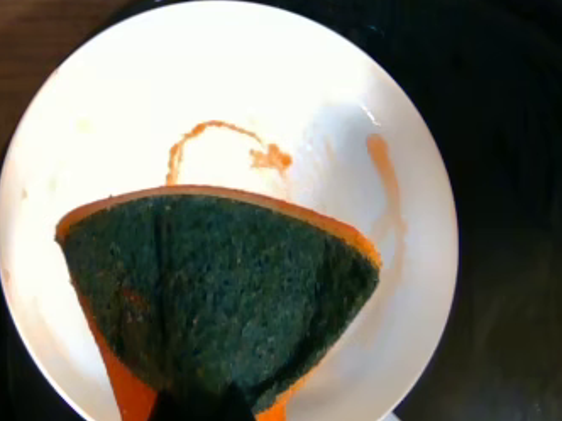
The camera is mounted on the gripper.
what is distance of the surface at (39, 115) to the camera
Measure in centimetres.
=> approx. 19.6 centimeters
Measure the surface at (417, 200) to the surface at (440, 278), straight line. Measure in centimetres.
=> approx. 3.5 centimeters
Does the camera see the surface at (512, 168) from a shorter distance than the surface at (237, 261)? Reply YES or NO.
=> NO
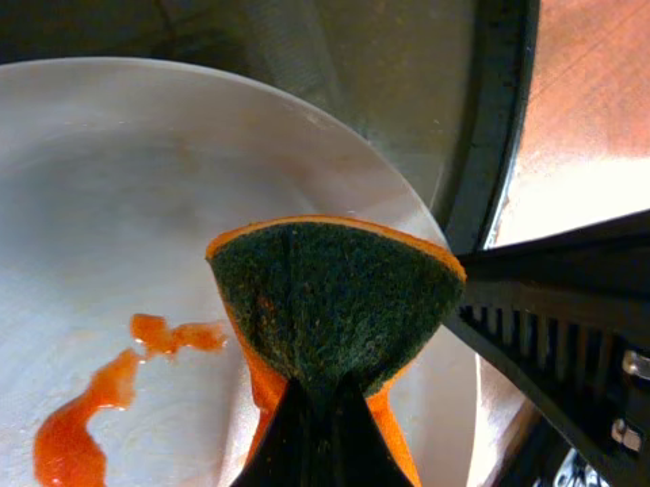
what is distance of the surface at (92, 80) to the camera
Measure in centimetres.
=> approx. 9.1 centimeters
Measure the surface at (332, 79) to the surface at (92, 80), straight line. Measure in centimetres.
=> approx. 7.6 centimeters
Does the camera see the surface at (435, 157) from a shorter distance than the surface at (618, 79)? Reply YES or NO.
=> YES
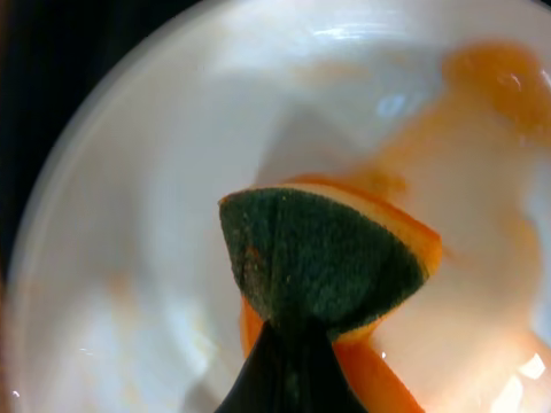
what is distance of the surface at (163, 372) to the camera
Measure in centimetres.
=> approx. 13.2 centimeters
Measure the surface at (92, 340) to the surface at (517, 196), straight line. Measure in centimetres.
=> approx. 15.1 centimeters
